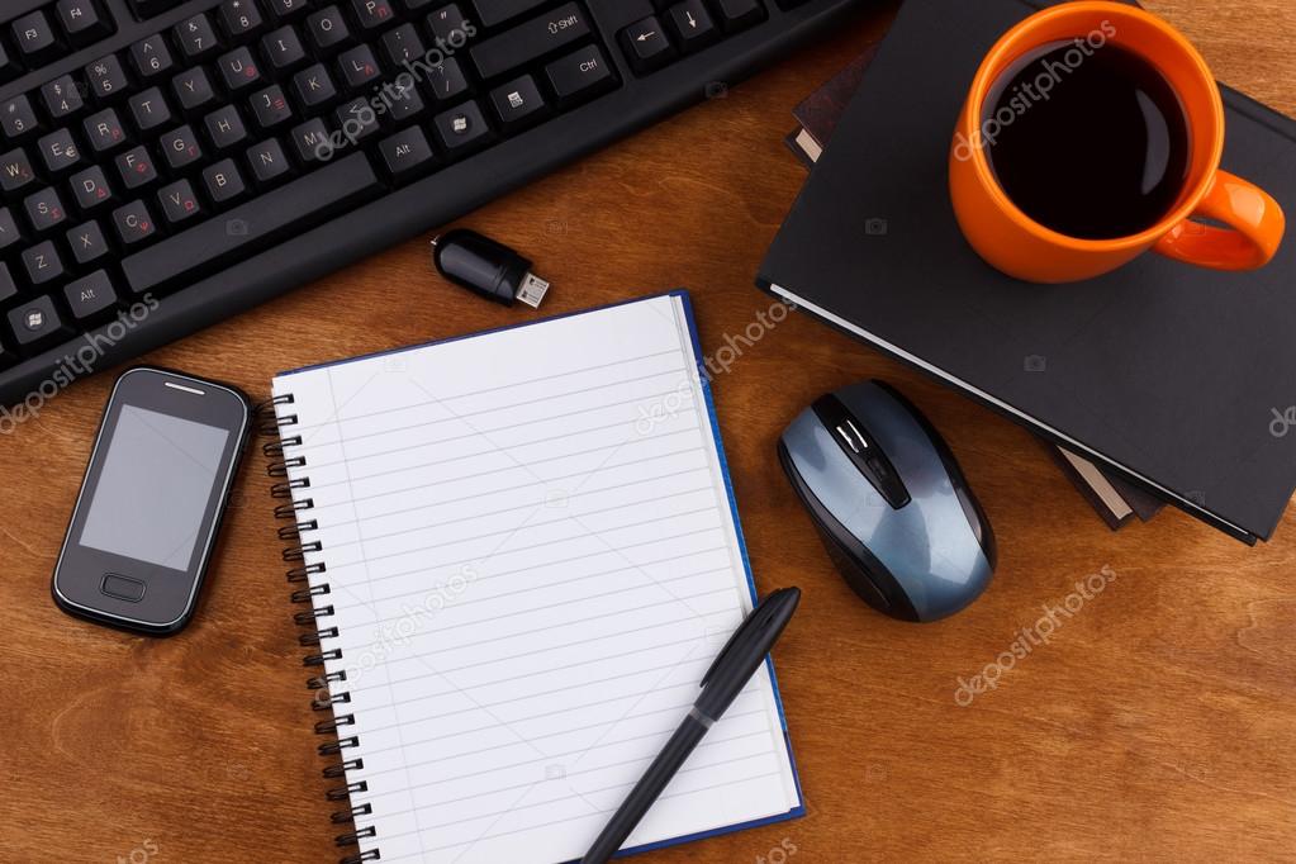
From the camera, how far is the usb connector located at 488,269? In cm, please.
Roughly 59.4cm
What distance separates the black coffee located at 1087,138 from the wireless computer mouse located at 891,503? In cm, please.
Roughly 14.7cm
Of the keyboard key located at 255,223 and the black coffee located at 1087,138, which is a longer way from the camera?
The keyboard key
